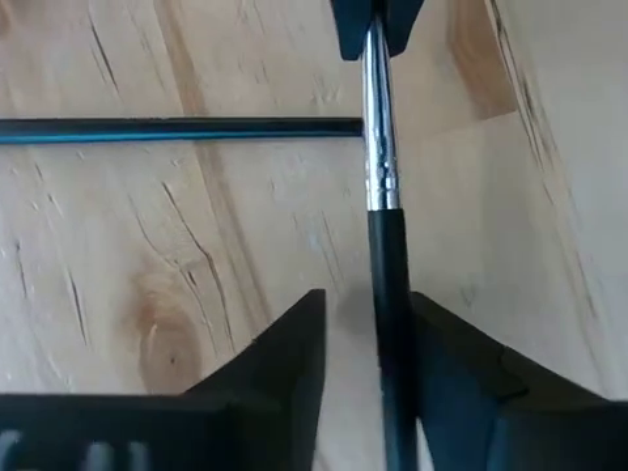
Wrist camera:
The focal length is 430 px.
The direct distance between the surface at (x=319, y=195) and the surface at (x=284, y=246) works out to 0.7 inches.
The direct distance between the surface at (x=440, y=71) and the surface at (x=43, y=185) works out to 4.4 inches.
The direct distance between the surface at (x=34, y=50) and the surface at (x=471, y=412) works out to 5.4 inches.
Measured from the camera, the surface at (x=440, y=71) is 4.4 inches away.
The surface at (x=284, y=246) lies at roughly 4.5 inches from the camera.
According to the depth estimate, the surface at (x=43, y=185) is 4.6 inches from the camera.
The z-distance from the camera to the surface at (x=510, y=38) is 4.4 inches.
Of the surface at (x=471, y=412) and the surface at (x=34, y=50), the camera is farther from the surface at (x=34, y=50).
